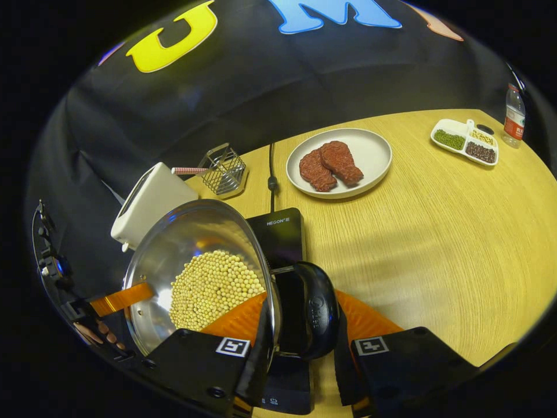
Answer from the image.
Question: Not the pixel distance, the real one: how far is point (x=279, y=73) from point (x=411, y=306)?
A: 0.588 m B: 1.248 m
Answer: A: 0.588 m

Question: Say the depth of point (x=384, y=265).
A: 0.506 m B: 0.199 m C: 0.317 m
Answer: B: 0.199 m

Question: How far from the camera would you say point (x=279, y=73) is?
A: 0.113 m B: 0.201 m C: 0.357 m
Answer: C: 0.357 m

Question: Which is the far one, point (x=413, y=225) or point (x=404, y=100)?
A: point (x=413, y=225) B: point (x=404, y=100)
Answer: B: point (x=404, y=100)

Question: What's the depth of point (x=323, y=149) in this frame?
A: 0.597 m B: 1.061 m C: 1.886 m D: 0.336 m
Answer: D: 0.336 m

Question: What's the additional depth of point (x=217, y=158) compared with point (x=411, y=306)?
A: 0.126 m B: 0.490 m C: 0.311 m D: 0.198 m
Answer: C: 0.311 m

